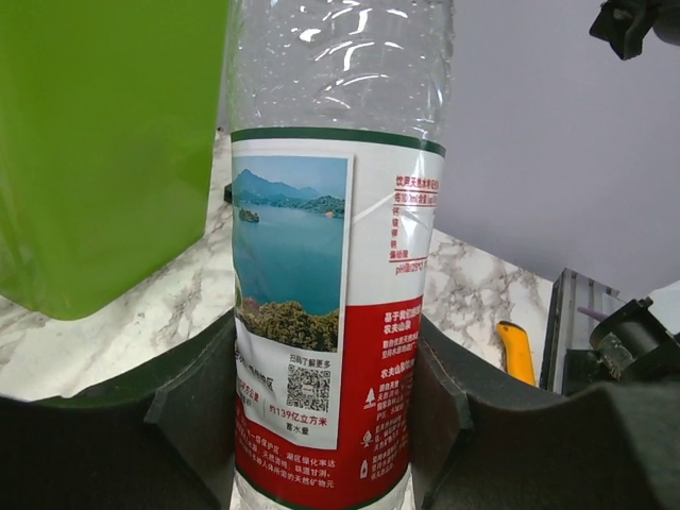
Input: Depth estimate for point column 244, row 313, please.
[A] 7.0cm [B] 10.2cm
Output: [B]
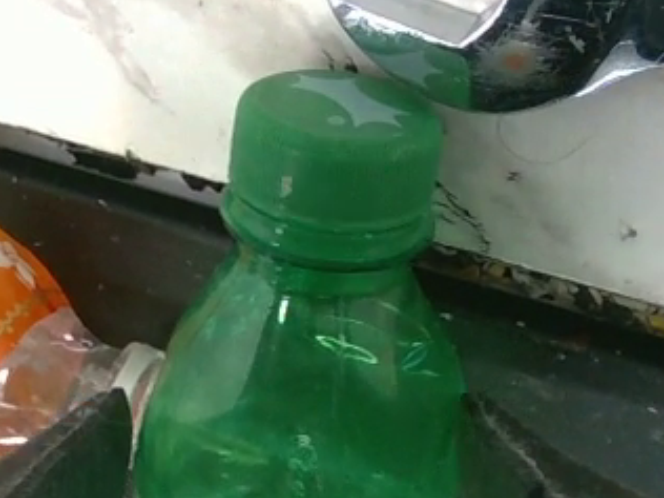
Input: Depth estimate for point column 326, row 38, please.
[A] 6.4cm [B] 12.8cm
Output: [B]
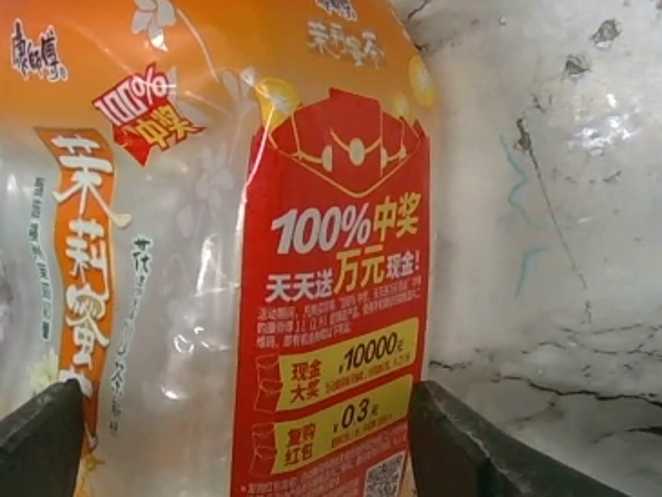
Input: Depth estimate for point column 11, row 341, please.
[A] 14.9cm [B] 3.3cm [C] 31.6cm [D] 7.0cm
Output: [A]
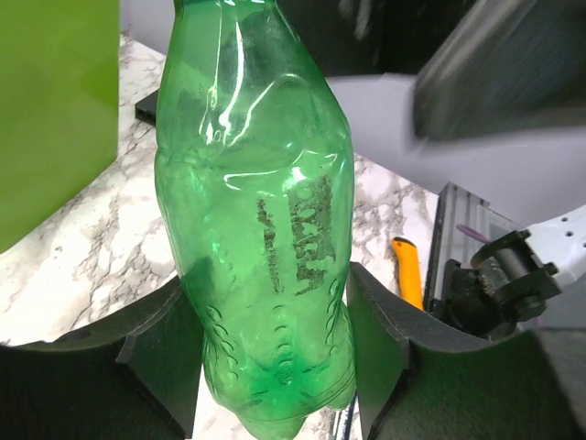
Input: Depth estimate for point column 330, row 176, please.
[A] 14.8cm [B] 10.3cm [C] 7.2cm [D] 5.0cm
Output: [B]
